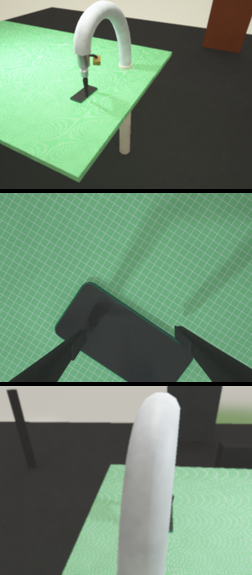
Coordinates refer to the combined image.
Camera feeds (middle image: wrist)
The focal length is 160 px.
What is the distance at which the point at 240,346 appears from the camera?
185 millimetres

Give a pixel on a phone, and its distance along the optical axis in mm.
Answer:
(122, 337), 177 mm

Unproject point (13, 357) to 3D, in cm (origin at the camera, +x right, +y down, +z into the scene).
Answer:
(-13.7, 8.5, 18.9)

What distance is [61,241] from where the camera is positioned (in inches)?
7.01

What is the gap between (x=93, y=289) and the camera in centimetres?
17.4

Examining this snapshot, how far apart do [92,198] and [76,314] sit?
0.13 metres

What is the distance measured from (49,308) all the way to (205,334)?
187mm

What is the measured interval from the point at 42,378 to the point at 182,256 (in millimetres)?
167

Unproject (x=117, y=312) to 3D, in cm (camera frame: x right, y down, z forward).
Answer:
(-0.9, 2.8, 17.5)

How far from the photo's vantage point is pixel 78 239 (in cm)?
17.8

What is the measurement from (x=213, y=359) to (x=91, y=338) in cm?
12.5

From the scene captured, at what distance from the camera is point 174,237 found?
17.6 centimetres

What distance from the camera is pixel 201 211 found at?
0.17m

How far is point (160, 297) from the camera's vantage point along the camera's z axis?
182mm

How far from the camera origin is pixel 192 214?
17.4cm
